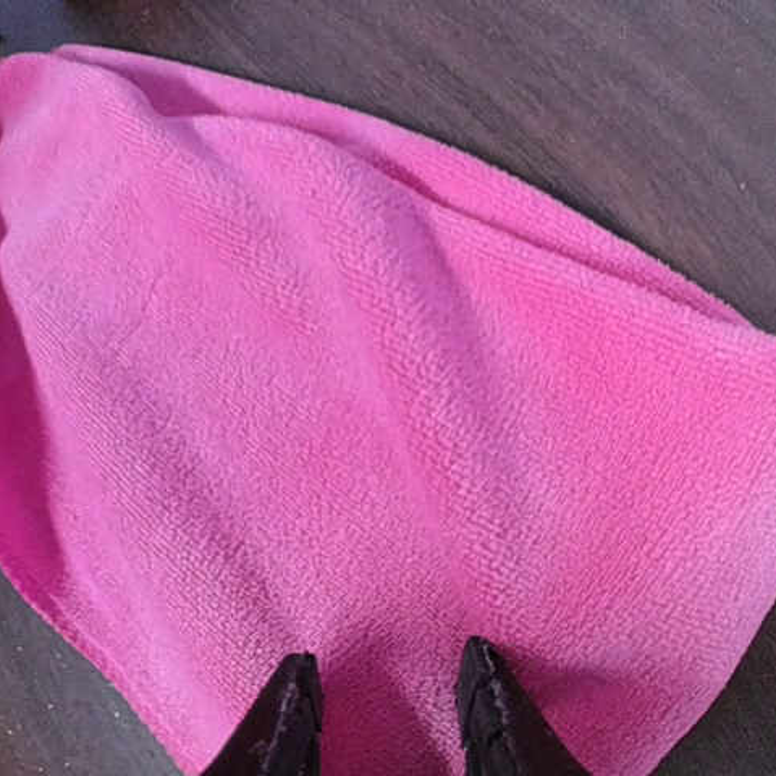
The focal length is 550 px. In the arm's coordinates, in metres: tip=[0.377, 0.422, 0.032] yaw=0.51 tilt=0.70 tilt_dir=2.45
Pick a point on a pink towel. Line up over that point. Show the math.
Pink towel: at (274, 380)
Spot straight below the gripper: (390, 678)
Gap right in the image ~ -0.021 m
Gap up in the image ~ 0.058 m
Image right, in the arm's axes = (cos(yaw), sin(yaw)) = (cos(0.51), sin(0.51)) = (0.873, 0.488)
Image up, in the arm's axes = (-sin(yaw), cos(yaw)) = (-0.488, 0.873)
Move = gap right * image right + gap up * image up = -0.021 * (0.873, 0.488) + 0.058 * (-0.488, 0.873) = (-0.047, 0.040) m
New position = tip + move = (0.377, 0.422) + (-0.047, 0.040) = (0.330, 0.462) m
Length of the move = sqrt((-0.047)**2 + 0.040**2) = 0.062 m
Lined up before moving (within 0.02 m)? 0.062 >= 0.02, so no
